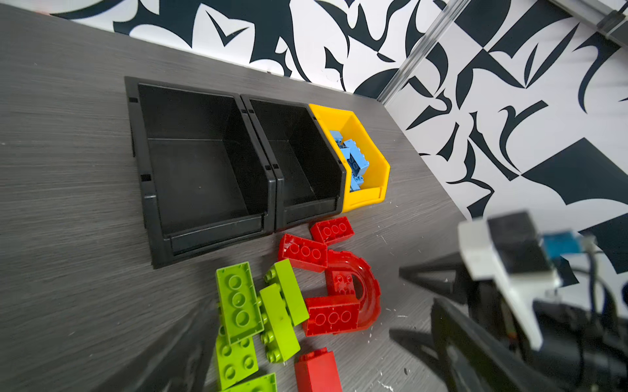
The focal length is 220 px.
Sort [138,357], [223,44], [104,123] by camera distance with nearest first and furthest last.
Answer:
1. [138,357]
2. [104,123]
3. [223,44]

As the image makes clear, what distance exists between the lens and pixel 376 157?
42.1 cm

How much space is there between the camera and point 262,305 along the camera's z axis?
22.5 centimetres

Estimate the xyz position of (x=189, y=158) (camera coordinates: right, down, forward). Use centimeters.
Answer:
(-18.3, -3.7, 30.4)

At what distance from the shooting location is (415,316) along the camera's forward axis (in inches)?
13.83

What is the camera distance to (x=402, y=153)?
0.680 metres

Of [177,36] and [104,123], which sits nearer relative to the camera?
[104,123]

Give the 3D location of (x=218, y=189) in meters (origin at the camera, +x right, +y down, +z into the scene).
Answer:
(-0.141, 0.002, 0.301)

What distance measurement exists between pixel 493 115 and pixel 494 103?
31 mm

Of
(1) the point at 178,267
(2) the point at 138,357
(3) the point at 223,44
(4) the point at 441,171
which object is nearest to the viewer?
(2) the point at 138,357

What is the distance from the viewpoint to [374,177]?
42.7cm

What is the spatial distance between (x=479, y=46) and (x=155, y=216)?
2.829 feet

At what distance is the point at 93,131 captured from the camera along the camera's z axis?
0.267 metres

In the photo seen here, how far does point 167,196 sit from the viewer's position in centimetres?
26.1

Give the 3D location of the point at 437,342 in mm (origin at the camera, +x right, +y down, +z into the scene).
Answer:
(47, 59, 90)

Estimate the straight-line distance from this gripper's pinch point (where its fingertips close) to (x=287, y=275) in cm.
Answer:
16.6

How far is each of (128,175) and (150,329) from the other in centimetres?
16.3

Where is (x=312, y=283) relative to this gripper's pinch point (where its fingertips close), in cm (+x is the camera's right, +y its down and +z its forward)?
(-1.1, 7.0, 20.2)

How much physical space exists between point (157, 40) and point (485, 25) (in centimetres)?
83.6

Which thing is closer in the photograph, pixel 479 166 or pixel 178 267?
pixel 178 267

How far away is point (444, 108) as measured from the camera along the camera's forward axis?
728 millimetres

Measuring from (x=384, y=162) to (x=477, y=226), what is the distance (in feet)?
0.853

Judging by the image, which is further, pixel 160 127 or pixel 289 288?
pixel 160 127

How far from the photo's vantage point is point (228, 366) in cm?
19.2

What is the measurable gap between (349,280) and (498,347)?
0.249 m

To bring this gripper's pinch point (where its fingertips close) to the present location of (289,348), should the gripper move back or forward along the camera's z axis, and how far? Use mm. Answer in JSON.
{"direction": "forward", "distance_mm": 119}

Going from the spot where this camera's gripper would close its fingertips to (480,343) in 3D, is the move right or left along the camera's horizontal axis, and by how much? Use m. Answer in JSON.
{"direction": "right", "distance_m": 0.050}
